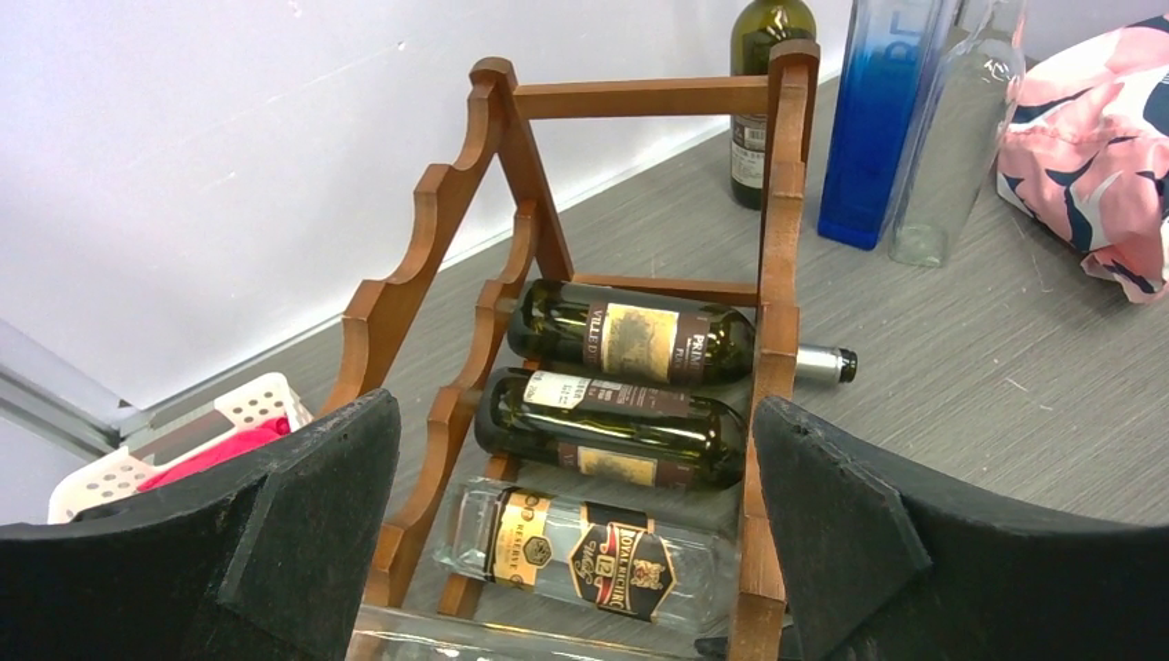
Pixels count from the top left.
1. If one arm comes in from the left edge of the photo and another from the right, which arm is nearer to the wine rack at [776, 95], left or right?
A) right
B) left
A
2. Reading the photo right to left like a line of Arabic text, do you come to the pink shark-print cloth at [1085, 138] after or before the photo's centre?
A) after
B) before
B
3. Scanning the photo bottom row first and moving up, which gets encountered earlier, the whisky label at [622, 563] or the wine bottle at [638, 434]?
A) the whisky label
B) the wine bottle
A
